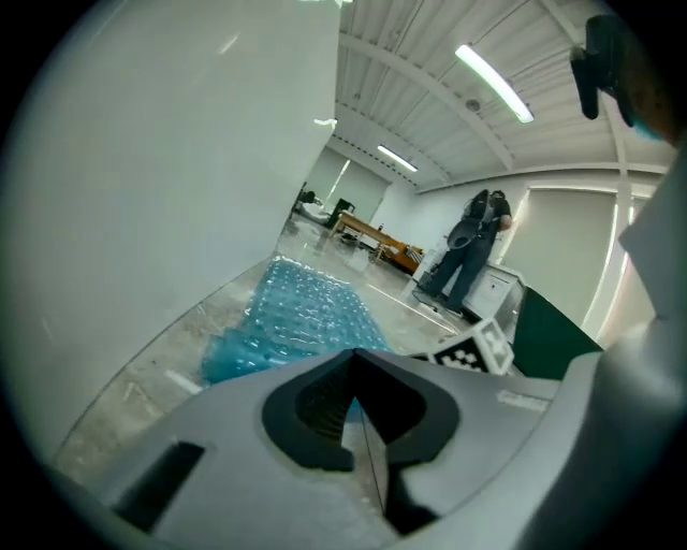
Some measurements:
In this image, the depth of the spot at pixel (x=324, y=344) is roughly 334 mm.
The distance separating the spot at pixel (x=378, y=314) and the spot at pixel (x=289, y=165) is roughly 595 mm.
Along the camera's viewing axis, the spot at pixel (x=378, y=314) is 644 mm out.
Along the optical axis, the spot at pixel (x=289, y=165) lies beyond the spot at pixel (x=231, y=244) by 80 mm.
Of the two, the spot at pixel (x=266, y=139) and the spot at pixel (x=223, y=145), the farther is the spot at pixel (x=266, y=139).
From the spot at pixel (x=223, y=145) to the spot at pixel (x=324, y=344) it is 385 mm.
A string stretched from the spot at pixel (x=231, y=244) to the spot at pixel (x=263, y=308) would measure 157 mm.
